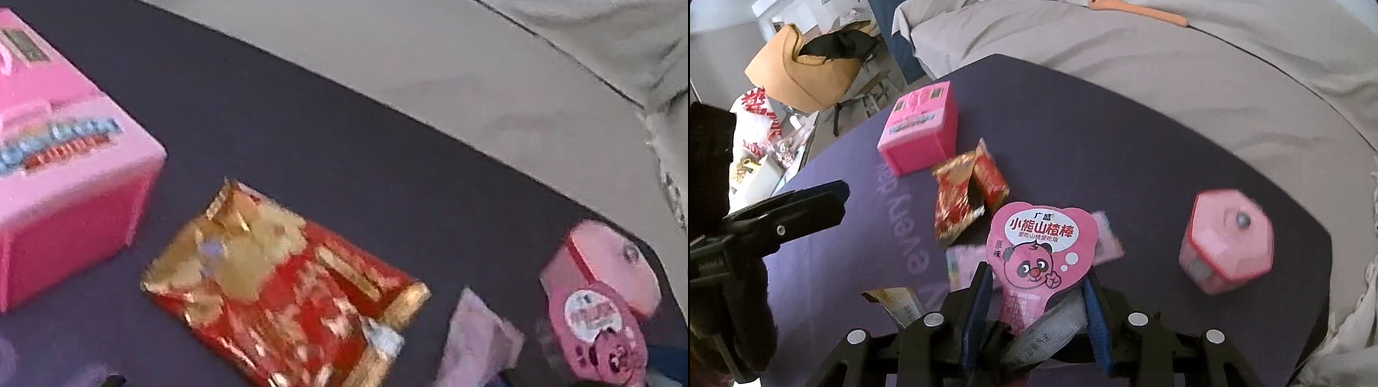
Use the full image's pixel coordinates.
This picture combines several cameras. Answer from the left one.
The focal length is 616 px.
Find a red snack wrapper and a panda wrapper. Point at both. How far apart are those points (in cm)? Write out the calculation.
Red snack wrapper: pixel (284, 306), depth ≈ 20.7 cm
Panda wrapper: pixel (599, 333), depth ≈ 20.2 cm
Difference in the image plane ≈ 11.3 cm
Depth difference = 20.7 - 20.2 = 0.5 cm
Straight-line distance = √(difference in the image plane² + depth difference²) = √(11.3² + 0.5²) = 11.3 cm
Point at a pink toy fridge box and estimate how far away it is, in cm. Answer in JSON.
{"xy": [4, 157], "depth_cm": 16.3}
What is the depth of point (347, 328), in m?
0.206
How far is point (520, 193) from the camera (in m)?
0.392
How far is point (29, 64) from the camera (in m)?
0.197
